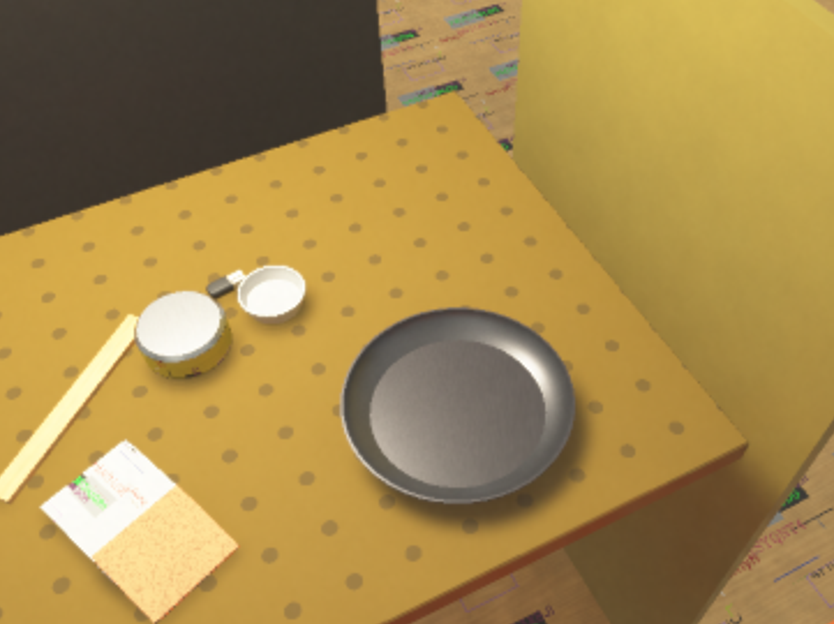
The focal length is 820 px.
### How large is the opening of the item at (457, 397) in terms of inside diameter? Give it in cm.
20.4

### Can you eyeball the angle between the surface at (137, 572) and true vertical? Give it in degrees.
78

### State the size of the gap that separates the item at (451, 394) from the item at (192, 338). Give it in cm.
12.7

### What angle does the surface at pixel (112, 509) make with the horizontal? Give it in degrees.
0

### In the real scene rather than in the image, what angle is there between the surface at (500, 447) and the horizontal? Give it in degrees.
0

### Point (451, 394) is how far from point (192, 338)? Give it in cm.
24.5

